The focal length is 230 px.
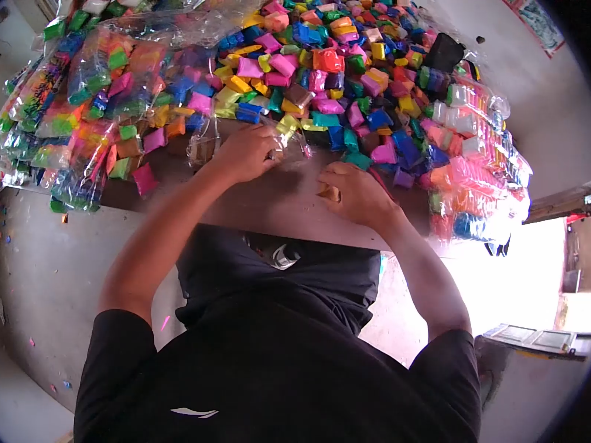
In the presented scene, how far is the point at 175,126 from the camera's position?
1.393 ft

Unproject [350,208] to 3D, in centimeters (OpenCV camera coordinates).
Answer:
(9.5, -2.2, 38.1)

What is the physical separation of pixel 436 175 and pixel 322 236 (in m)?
0.317

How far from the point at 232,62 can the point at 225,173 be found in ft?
1.020

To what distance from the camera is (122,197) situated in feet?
1.339

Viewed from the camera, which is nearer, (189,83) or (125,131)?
(125,131)

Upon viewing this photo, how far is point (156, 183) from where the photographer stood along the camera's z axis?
0.440 meters

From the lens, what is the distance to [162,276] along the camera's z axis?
29.0 cm

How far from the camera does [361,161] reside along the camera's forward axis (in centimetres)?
50.3

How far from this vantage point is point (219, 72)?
1.411ft

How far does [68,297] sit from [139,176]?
1274mm

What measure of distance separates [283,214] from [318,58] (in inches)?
14.48

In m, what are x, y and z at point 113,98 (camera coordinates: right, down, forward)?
(-0.402, -0.286, 0.331)

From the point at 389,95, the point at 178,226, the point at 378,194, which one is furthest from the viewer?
the point at 389,95

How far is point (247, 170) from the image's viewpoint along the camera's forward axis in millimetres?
371

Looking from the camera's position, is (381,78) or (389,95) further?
(389,95)

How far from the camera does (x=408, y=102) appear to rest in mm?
476

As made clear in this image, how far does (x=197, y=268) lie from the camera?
1.558 feet

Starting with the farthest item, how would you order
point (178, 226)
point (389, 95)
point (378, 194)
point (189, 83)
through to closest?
point (389, 95), point (189, 83), point (378, 194), point (178, 226)

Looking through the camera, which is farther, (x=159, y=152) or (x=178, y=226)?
(x=159, y=152)

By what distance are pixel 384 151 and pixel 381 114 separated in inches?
3.61

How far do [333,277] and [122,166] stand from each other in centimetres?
57.7

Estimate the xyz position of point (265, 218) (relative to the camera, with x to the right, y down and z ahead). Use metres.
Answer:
(-0.063, -0.006, 0.470)
